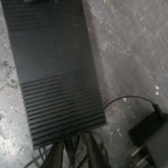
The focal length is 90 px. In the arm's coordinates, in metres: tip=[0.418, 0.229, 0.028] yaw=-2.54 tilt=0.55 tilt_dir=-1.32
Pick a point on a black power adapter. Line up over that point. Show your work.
Black power adapter: pixel (158, 131)
Going straight down, the gripper lands at: (72, 131)
Offset right in the image ≈ 0.090 m
Offset up in the image ≈ 0.004 m
Image right, in the arm's axes = (cos(yaw), sin(yaw)) = (cos(-2.54), sin(-2.54)) = (-0.824, -0.566)
Image up, in the arm's axes = (-sin(yaw), cos(yaw)) = (0.566, -0.824)
Move = offset right × image right + offset up × image up = 0.090 × (-0.824, -0.566) + 0.004 × (0.566, -0.824) = (-0.072, -0.054) m
Target = tip + move = (0.418, 0.229) + (-0.072, -0.054) = (0.346, 0.175) m
Distance to move = √((-0.072)² + (-0.054)²) = 0.090 m
Already lined up (within 0.02 m)? 0.090 ≥ 0.02, so no
